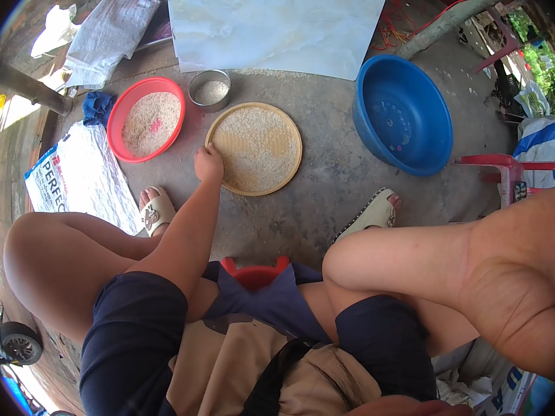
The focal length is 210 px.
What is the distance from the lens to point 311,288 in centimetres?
36.5

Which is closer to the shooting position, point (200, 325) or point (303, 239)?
point (200, 325)

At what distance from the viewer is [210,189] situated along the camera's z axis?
0.420 meters

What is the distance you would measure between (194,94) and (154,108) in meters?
0.136

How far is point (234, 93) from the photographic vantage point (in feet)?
1.900

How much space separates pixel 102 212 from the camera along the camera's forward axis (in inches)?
19.75

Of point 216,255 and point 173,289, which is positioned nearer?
point 173,289

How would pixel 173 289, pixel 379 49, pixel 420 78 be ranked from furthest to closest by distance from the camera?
pixel 379 49
pixel 420 78
pixel 173 289

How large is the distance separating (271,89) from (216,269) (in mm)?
534

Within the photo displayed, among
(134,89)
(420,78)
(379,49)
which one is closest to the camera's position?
(134,89)

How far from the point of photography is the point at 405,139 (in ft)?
2.124

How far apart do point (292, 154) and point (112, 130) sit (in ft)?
1.830

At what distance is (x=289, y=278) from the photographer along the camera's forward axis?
0.403 metres

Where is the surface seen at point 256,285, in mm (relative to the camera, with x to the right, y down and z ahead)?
(-46, 172, 451)

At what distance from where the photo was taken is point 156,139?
0.540 metres

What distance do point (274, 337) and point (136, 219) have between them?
53.5 centimetres

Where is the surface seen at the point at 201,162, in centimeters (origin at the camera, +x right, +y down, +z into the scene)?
(-18.9, -11.3, 49.8)

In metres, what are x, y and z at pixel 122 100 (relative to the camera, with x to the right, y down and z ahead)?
(-0.465, -0.318, 0.450)

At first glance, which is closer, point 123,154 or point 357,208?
point 123,154

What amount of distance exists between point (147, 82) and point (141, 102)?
0.252 ft

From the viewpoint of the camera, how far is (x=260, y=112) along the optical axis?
576 millimetres

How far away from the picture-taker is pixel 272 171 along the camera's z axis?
59.2cm

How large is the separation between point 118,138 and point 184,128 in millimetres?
218
